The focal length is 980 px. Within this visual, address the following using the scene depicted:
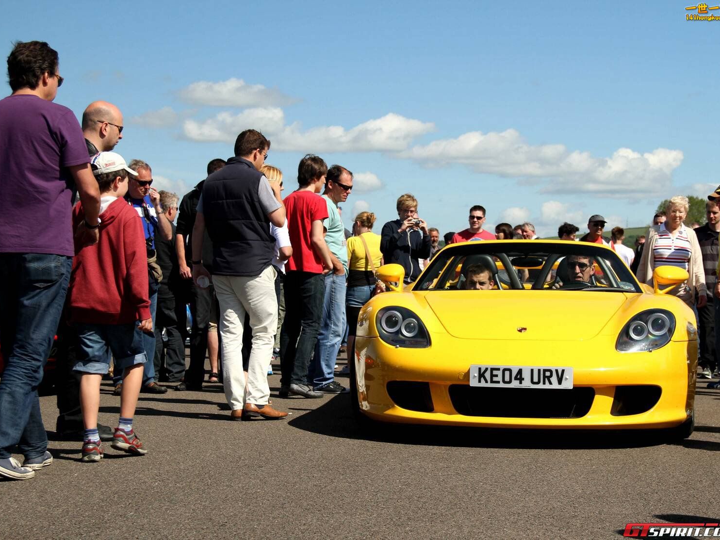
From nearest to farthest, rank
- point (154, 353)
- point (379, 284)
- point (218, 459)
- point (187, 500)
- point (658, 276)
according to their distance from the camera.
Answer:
point (187, 500) → point (218, 459) → point (658, 276) → point (154, 353) → point (379, 284)

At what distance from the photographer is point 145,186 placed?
26.7 ft

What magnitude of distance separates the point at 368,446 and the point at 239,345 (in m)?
1.46

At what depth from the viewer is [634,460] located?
5.00m

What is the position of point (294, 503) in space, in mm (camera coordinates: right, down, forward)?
(-263, 941, 3929)

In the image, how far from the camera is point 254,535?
3.43m

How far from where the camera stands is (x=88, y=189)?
4.49 meters

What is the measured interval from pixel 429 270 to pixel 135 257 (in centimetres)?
241

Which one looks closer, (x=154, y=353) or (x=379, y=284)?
(x=154, y=353)

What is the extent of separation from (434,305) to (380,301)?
0.33 m

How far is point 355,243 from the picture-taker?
10.3 meters

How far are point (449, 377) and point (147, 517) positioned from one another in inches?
81.9

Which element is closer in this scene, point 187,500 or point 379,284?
point 187,500

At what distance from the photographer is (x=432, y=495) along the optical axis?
4.10 meters

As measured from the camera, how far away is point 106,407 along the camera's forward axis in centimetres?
703

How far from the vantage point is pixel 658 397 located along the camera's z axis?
17.4 ft

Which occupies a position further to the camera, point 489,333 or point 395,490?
point 489,333

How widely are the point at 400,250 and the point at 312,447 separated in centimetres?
518

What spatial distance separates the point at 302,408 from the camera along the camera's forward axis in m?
7.07

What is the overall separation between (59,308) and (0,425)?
23.1 inches

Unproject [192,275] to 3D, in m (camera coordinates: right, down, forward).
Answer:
(-1.43, 0.05, 8.34)

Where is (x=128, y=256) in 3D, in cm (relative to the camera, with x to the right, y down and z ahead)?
(-119, -7, 503)

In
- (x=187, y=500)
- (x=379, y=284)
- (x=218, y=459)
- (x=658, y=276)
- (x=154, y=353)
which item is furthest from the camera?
(x=379, y=284)
